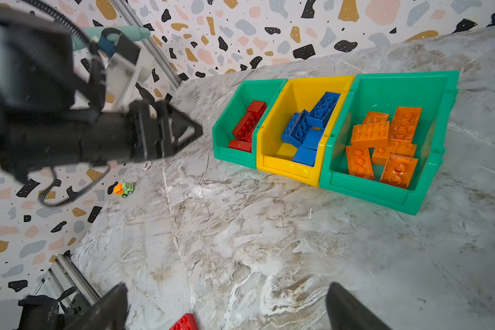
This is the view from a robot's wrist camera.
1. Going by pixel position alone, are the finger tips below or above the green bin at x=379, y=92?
below
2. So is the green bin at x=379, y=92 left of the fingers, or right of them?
right
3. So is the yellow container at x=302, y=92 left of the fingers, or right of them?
right
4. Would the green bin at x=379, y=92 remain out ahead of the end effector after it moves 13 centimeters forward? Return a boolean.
true
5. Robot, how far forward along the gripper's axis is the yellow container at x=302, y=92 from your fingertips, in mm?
~378 millimeters
